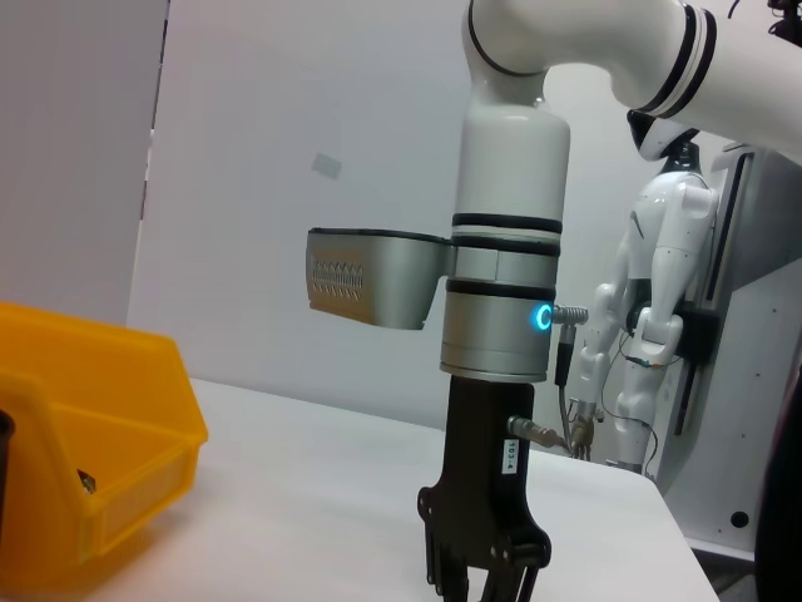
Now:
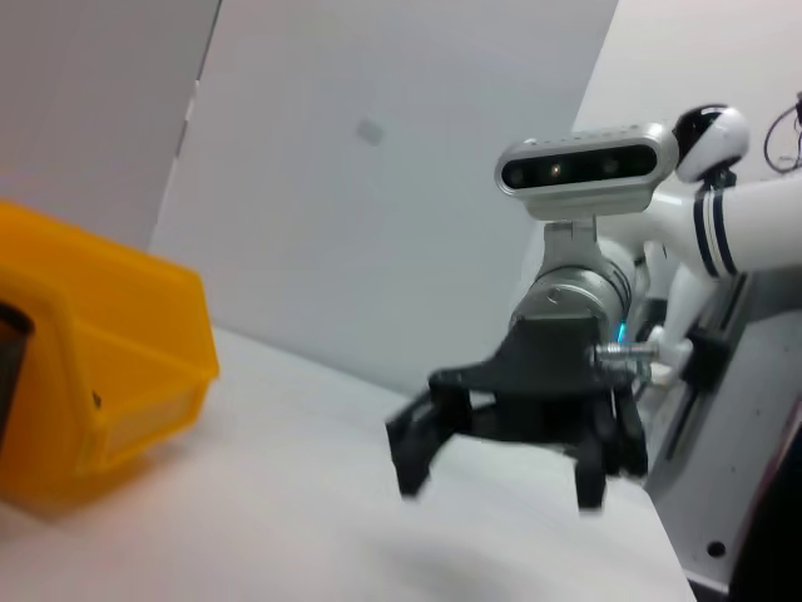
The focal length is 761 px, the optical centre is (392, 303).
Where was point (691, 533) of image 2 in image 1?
[711, 508]
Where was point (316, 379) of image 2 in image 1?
[311, 418]
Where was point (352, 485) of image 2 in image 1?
[359, 523]
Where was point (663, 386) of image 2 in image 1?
[660, 366]
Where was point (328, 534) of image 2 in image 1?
[340, 579]
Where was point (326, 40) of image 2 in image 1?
[270, 85]
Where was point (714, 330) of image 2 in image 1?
[701, 301]
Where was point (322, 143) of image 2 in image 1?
[282, 185]
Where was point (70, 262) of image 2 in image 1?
[45, 348]
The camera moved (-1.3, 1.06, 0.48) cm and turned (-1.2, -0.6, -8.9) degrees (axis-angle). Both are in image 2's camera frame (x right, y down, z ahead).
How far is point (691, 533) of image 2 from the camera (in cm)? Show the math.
Same point in image 1: (711, 508)
Lens distortion: small
With the camera's turn undone = (711, 508) rotated by (1.2, 0.6, 8.9) degrees = (684, 539)
Shift in x = 684 − 691 = -7 px, too small to triangulate
Depth ≈ 197.0 cm
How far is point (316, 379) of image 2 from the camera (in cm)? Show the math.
Same point in image 1: (311, 418)
Lens distortion: small
With the camera's turn undone = (311, 418) rotated by (1.2, 0.6, 8.9) degrees = (304, 388)
Shift in x = 304 − 316 = -12 px
Pixels from centre = 304 − 392 = -88 px
Depth = (focal length × move right − pixels from centre × move ahead) / shift = (761 × (-1.3) − (-88) × 0.48) / (-12) = (-989.3 − (-42.24)) / (-12) = -947.06 / (-12) = 78.9 cm
